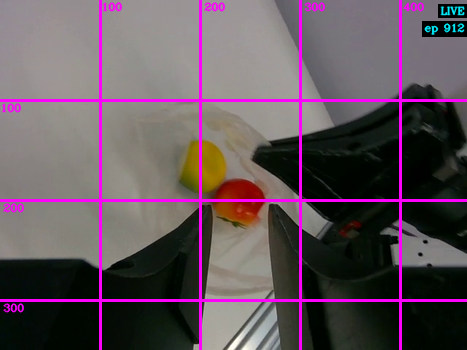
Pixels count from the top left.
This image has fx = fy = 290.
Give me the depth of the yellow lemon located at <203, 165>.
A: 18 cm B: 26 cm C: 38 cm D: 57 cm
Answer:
C
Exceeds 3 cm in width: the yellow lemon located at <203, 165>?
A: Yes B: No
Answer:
A
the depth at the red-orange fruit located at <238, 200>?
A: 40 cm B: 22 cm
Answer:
A
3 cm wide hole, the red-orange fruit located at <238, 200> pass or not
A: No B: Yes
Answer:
A
